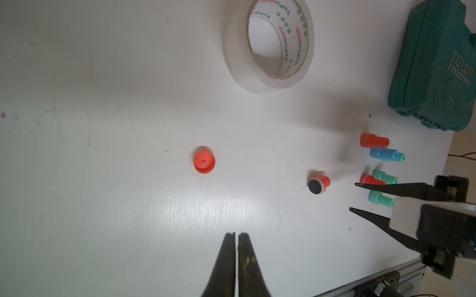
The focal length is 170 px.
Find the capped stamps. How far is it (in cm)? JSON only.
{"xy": [374, 141], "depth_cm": 30.7}
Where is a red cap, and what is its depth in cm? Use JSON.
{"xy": [204, 161], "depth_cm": 20.6}
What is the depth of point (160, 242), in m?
0.203
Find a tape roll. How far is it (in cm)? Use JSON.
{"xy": [238, 64], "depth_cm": 17.9}
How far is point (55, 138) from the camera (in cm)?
15.2
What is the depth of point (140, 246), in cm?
19.5
